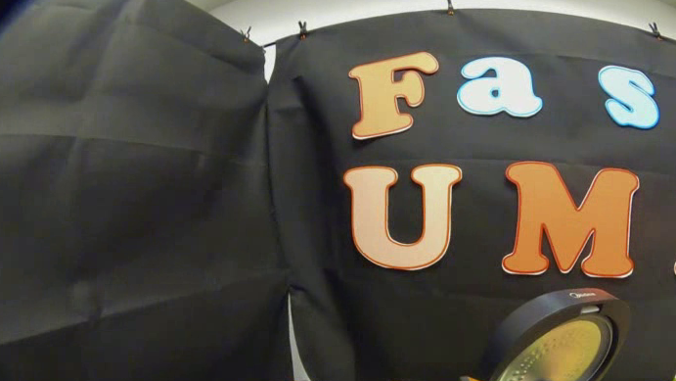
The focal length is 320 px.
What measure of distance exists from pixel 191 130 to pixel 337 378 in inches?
41.43

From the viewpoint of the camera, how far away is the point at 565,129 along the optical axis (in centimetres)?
64.5

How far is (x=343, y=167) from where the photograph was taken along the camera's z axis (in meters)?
0.925

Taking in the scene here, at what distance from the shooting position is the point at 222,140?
868mm

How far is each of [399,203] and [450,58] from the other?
533 mm

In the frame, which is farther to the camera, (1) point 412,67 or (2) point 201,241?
(1) point 412,67

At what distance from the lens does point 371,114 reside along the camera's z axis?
0.904 m

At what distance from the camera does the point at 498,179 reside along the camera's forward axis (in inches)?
27.65

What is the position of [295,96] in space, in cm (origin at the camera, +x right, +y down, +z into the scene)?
(-15.6, -38.5, 107.2)

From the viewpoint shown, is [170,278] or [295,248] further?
[295,248]

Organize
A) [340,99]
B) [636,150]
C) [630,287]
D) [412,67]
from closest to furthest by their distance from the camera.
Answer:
[630,287], [636,150], [412,67], [340,99]

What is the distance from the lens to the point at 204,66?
822 millimetres

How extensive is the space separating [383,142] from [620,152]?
66.4 centimetres

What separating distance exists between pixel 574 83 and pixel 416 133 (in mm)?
500

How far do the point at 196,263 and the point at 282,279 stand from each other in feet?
1.151

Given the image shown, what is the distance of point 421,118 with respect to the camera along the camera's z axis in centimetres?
83.4

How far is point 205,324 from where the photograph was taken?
0.663m

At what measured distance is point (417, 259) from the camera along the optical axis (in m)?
0.788

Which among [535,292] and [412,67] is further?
[412,67]

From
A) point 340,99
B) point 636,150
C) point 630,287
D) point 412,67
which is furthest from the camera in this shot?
point 340,99

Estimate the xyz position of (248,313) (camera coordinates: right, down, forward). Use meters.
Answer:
(-0.268, 0.388, 0.810)

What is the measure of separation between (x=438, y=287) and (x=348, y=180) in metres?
0.425

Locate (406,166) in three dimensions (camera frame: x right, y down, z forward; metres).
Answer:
(0.181, -0.078, 0.826)
